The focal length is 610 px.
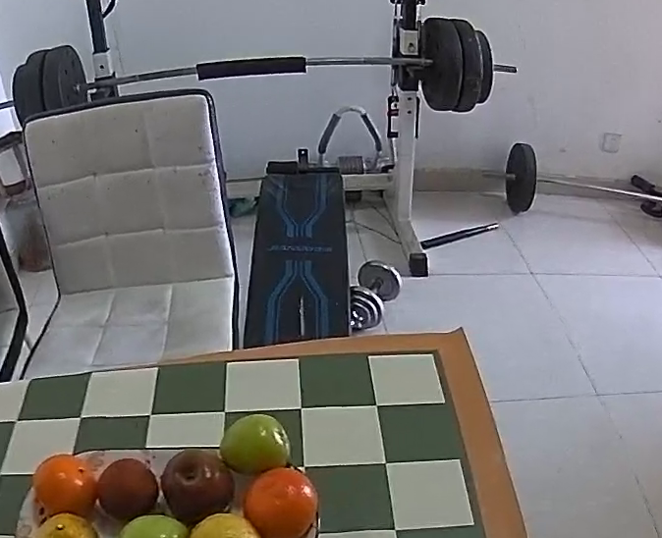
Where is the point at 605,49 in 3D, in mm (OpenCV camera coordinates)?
(1167, -987, 2281)

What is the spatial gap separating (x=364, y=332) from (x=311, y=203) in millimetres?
497

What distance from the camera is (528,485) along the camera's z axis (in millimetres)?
1368

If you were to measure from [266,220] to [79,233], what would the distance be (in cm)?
81.3

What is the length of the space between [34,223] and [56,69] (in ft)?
2.433

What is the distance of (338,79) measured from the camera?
224.3 centimetres

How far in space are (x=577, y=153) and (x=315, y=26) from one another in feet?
4.127

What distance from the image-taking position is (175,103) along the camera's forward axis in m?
1.123

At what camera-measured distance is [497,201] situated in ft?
8.345

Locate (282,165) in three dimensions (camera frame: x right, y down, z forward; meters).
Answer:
(-0.171, -0.388, 2.232)

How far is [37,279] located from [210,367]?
1.647 metres

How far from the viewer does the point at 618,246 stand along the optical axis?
2.321 m

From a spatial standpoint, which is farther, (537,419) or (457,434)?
(537,419)

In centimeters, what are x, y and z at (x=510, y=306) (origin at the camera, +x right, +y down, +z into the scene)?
(59.1, 10.3, 194.4)

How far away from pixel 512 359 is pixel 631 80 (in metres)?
1.521

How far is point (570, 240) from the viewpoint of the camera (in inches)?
91.63

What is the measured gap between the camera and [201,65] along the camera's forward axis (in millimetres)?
1830

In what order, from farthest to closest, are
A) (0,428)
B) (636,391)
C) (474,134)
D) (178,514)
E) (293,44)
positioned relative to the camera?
(474,134) → (293,44) → (636,391) → (0,428) → (178,514)

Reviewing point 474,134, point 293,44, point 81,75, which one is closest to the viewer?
point 81,75

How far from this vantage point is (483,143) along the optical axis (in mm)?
2501

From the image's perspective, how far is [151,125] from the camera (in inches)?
44.87

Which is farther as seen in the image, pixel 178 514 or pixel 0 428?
pixel 0 428

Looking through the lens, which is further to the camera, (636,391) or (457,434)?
(636,391)
